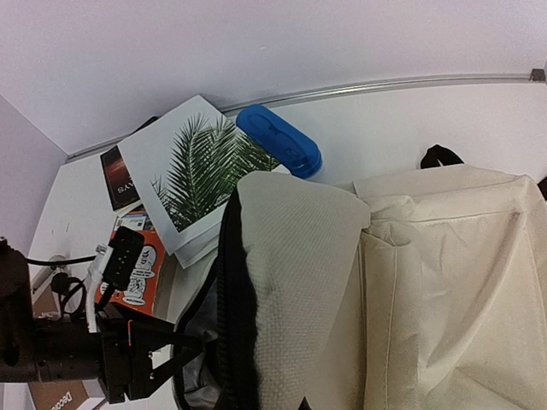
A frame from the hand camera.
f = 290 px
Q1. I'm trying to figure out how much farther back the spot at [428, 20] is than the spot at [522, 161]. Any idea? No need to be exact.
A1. approximately 5 cm

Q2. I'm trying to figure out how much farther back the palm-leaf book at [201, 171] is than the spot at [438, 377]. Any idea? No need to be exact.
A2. approximately 18 cm

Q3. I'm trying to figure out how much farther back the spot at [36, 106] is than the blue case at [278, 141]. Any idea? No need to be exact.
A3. approximately 14 cm

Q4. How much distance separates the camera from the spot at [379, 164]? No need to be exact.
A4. approximately 37 cm

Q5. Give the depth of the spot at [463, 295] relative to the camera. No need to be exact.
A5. approximately 24 cm

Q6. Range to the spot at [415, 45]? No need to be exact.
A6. approximately 39 cm

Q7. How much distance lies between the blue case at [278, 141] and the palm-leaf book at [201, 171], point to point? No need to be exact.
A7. approximately 11 cm

